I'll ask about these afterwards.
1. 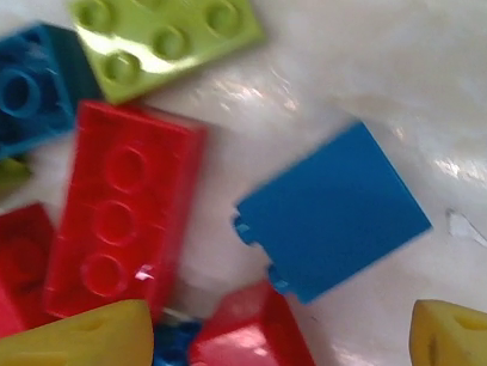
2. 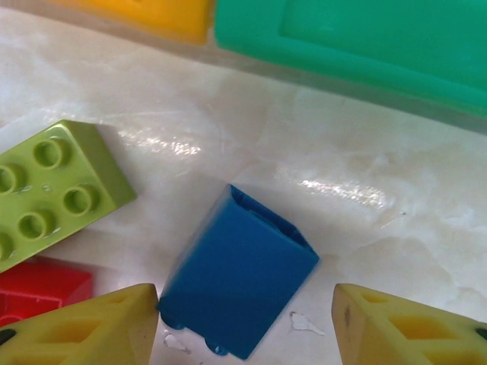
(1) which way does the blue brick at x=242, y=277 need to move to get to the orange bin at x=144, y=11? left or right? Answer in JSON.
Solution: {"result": "left"}
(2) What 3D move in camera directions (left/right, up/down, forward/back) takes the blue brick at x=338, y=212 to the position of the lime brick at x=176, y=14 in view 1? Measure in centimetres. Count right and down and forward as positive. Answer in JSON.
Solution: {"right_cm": -4.3, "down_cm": -5.2, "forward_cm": 1.3}
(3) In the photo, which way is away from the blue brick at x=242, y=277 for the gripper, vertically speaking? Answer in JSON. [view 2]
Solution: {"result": "down"}
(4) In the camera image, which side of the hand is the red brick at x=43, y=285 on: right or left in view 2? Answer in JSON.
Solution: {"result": "left"}
